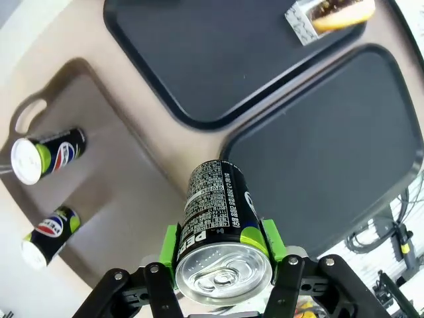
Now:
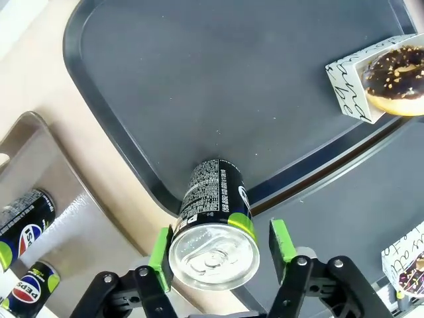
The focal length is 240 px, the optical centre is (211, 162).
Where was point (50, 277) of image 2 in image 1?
[72, 218]
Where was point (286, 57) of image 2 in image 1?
[256, 11]
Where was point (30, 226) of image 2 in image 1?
[67, 145]
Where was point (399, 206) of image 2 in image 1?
[371, 122]
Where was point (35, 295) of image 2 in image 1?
[57, 230]
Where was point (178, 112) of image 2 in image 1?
[187, 51]
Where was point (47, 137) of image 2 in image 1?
[85, 81]
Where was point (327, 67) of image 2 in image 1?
[285, 14]
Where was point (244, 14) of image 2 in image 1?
out of view
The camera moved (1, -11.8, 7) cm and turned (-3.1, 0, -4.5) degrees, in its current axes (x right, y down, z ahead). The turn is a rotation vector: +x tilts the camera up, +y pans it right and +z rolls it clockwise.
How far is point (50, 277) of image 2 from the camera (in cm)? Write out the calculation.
Match in image 1: (72, 218)
Lens distortion: too large to triangulate
Depth by eye ≈ 27.2 cm
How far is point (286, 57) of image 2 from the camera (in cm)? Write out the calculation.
Match in image 1: (256, 11)
Lens distortion: too large to triangulate
Depth by eye ≈ 19.5 cm
